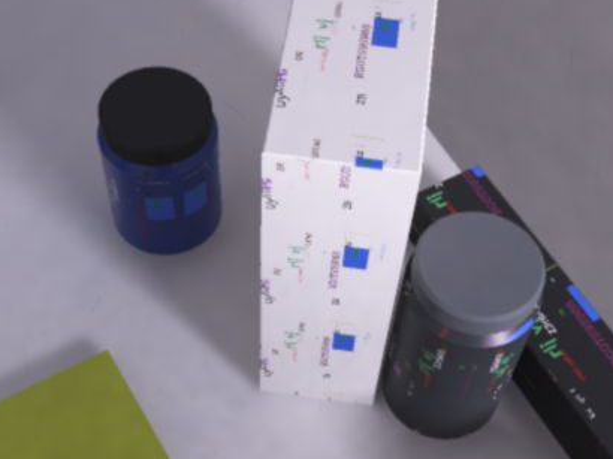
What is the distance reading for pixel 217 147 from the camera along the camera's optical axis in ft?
1.92

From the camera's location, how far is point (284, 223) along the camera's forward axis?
448 mm

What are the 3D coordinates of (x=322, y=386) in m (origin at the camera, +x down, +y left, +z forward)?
(0.084, -0.008, 0.567)

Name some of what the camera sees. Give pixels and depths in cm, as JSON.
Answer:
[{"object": "jar", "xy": [461, 323], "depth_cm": 46.9}, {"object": "box", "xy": [344, 153], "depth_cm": 41.3}, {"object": "tile", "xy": [68, 458], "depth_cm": 54.5}]

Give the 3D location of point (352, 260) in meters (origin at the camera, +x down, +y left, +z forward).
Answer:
(0.014, -0.020, 0.464)

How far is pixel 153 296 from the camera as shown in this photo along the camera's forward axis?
61.3cm

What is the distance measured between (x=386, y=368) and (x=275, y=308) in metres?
0.09

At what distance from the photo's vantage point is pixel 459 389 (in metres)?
0.51

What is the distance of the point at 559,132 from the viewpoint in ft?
3.69

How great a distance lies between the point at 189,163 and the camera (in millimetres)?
566

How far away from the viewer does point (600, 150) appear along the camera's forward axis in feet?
3.51

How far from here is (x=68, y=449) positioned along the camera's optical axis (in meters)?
0.55
